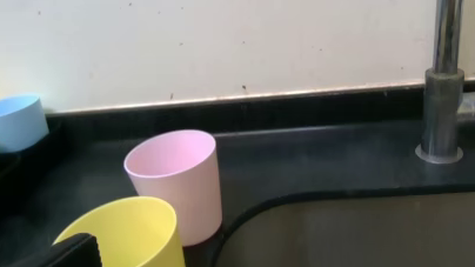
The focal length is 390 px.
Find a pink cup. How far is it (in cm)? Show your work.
Position in the image: (172, 161)
Endpoints: (136, 192), (218, 184)
Apparent span = sqrt((218 - 136)^2 + (192 - 184)^2) = 82 px
Physical span: about 6.7 cm
Depth = focal length * physical span / apparent span = 390 * 6.7 / 82 = 31.9 cm
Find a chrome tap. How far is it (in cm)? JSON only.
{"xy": [454, 107], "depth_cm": 39.1}
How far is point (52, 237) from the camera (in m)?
0.364
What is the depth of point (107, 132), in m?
0.530
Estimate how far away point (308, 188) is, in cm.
38.6
